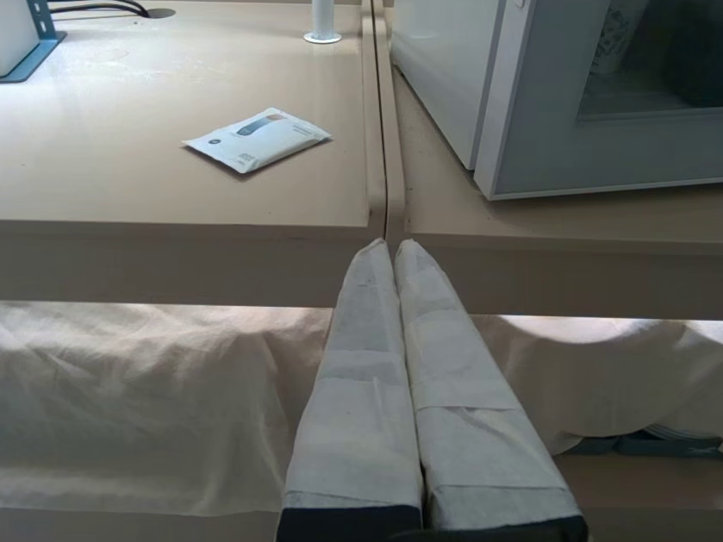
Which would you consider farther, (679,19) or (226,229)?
(679,19)

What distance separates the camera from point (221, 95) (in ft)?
2.221

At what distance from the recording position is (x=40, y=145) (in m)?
0.565

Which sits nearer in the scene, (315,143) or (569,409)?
(315,143)

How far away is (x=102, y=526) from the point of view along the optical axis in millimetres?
816

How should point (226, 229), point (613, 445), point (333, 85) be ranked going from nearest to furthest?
point (226, 229) < point (333, 85) < point (613, 445)

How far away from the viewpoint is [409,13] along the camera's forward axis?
674 millimetres

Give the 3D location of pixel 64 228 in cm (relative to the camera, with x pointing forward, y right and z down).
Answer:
(46.9, -25.3, -3.6)

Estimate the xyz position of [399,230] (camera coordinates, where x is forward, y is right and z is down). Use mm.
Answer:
(476, 30, -33)

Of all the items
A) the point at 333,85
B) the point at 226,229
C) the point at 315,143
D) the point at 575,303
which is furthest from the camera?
the point at 333,85

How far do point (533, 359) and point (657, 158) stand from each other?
1.082 ft

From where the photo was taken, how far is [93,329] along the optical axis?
2.578 ft

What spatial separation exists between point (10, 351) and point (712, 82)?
0.898 meters

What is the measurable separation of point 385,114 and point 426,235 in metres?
0.174

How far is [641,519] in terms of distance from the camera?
0.843 metres

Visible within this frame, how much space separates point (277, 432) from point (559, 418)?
1.311 feet

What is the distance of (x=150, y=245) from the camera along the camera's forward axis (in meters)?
0.482

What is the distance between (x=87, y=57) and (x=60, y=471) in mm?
591

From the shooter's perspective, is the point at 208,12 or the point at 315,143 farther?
the point at 208,12

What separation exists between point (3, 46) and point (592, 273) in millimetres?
724

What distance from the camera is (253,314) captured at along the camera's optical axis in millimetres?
753

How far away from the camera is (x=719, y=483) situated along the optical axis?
855 mm

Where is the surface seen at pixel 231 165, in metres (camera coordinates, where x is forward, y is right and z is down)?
(0.531, -0.124, -0.098)
